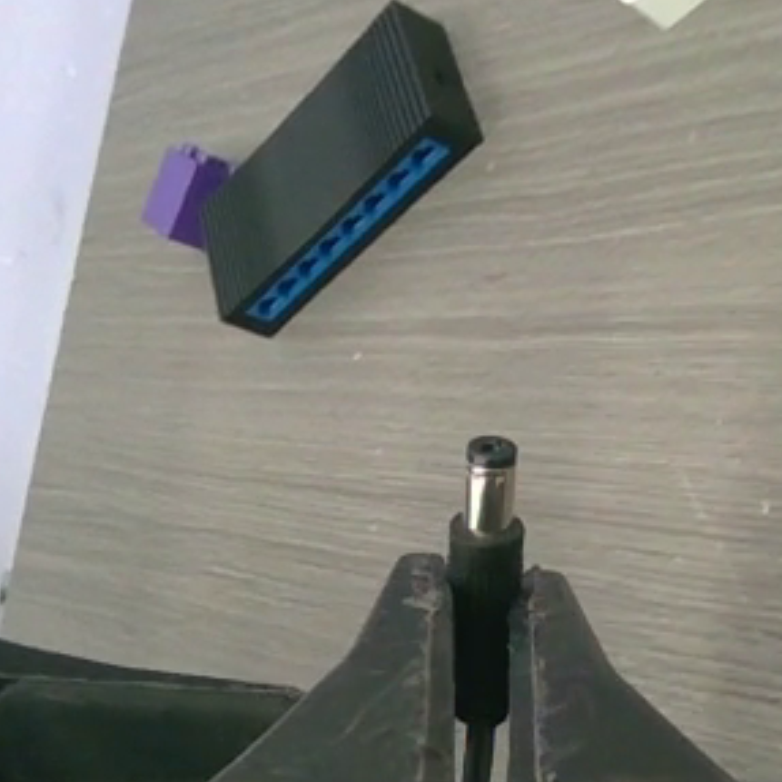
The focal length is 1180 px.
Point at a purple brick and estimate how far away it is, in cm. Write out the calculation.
Position in the image: (186, 181)
Edges: (168, 238), (201, 152)
Apparent span = sqrt((201 - 168)**2 + (238 - 152)**2) = 92 px
Actual span ~ 4.2 cm
Depth = focal length * actual span / apparent span = 1180 * 4.2 / 92 = 53.9 cm
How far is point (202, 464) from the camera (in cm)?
54.2
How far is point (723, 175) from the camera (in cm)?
37.3
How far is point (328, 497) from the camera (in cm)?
47.8
